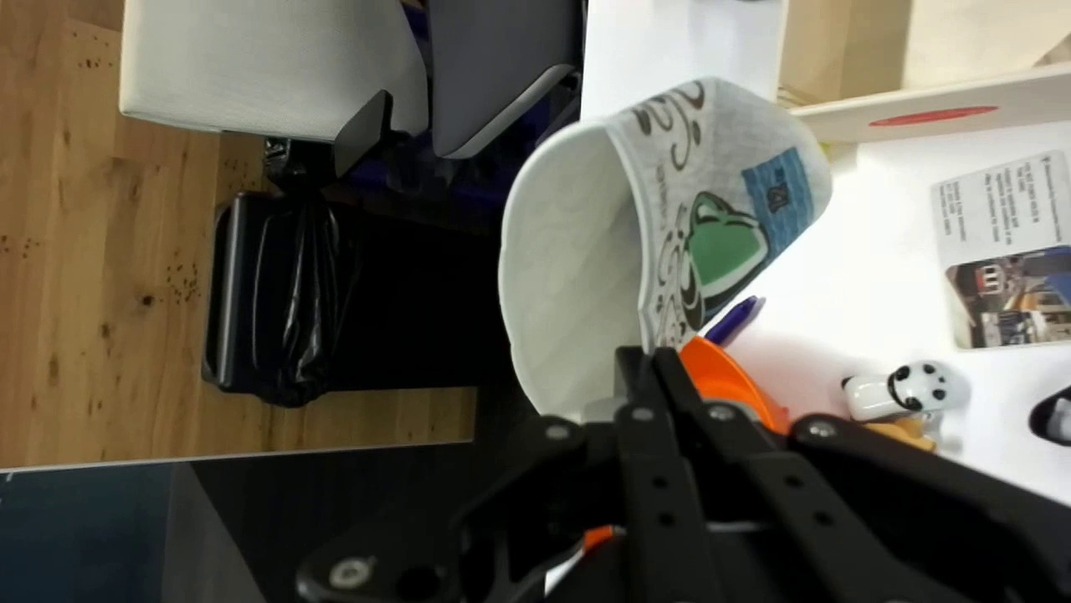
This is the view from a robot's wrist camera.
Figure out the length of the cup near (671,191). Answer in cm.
10.6 centimeters
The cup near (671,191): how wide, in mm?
69 millimeters
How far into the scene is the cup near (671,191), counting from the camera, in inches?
6.1 inches
